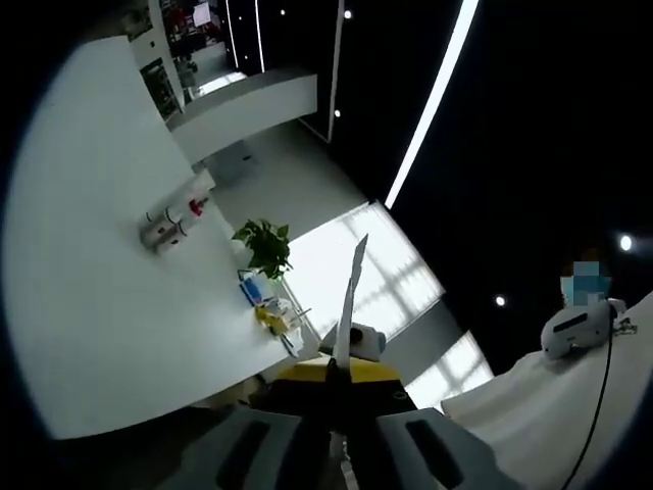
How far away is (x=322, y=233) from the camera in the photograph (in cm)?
290.7

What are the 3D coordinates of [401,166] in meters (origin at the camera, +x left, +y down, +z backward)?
(-0.696, -0.983, -2.086)

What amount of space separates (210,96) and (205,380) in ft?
10.411

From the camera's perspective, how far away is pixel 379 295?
2720mm

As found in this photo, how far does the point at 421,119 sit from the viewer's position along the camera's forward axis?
4.842 ft

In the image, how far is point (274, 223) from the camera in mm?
2800

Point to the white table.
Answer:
[92,306]

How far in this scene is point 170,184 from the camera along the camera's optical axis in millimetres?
565

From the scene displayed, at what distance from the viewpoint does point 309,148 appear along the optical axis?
3.301m

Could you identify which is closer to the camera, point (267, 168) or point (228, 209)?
point (228, 209)

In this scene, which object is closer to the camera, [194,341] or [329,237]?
[194,341]

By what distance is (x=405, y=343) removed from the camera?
2540 mm

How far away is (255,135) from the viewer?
323.4 cm

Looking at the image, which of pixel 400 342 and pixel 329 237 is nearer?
pixel 400 342

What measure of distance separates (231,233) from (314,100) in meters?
2.416

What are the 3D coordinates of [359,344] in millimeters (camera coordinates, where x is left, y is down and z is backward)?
(-29, 107, -255)

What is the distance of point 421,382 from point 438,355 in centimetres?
43.4

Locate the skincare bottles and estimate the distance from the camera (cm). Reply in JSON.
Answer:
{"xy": [173, 219], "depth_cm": 31.3}

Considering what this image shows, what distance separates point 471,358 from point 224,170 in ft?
15.931
